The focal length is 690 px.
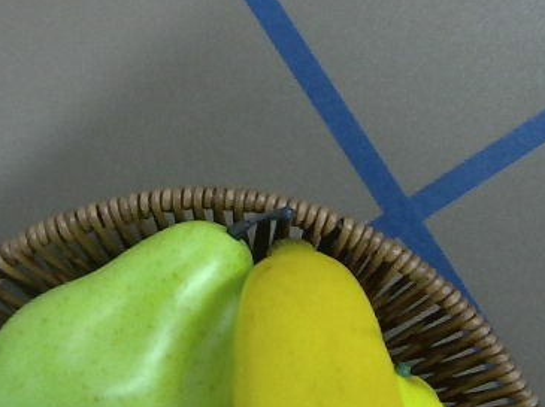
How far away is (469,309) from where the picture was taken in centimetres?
21.3

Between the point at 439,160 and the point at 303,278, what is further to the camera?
the point at 439,160

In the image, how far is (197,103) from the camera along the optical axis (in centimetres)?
25.1

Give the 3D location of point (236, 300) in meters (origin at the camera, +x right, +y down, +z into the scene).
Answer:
(-0.010, 0.027, 0.193)

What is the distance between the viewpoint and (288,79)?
0.250m

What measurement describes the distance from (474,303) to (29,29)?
0.192 meters

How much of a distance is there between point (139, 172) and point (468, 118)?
12.1 centimetres

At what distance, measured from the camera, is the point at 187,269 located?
189 millimetres

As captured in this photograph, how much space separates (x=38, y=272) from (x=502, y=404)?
15.1 cm

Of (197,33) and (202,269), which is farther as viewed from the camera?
(197,33)

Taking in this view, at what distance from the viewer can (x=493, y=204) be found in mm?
250

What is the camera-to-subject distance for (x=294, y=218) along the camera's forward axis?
0.702 ft

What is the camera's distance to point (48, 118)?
9.98 inches

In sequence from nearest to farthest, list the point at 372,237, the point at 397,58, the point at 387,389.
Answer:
1. the point at 387,389
2. the point at 372,237
3. the point at 397,58

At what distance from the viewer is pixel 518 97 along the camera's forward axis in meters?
0.247

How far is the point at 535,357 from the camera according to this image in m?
0.252

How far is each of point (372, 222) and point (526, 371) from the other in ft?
0.254

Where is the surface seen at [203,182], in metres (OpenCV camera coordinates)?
(-0.025, -0.008, 0.253)

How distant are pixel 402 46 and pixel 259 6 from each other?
0.054 metres

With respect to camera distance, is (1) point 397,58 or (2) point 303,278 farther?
(1) point 397,58

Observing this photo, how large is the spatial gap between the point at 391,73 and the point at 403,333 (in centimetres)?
9.2

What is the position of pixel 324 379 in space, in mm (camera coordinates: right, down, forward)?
(10, 35, 140)

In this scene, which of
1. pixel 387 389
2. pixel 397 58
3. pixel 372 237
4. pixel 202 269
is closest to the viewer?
pixel 387 389
